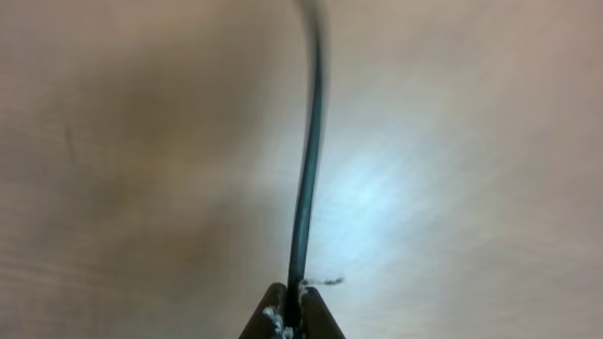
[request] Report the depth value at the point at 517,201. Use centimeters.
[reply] 19.3 centimeters
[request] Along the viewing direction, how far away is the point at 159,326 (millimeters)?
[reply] 164 millimeters
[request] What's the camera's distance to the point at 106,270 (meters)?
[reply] 0.162 meters
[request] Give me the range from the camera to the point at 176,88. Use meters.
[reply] 0.170 meters
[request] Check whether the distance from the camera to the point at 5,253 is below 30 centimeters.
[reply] Yep
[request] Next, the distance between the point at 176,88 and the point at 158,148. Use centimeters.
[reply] 3.0 centimeters
